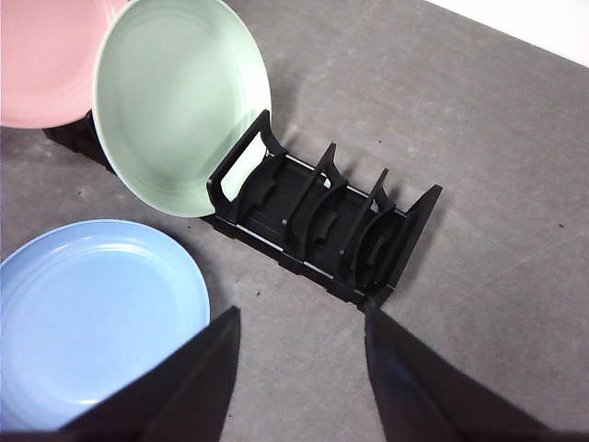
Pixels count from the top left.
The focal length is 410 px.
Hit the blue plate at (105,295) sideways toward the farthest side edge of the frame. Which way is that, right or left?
right
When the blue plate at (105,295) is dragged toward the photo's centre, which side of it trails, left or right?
left
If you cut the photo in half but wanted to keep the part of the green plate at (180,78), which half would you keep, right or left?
left
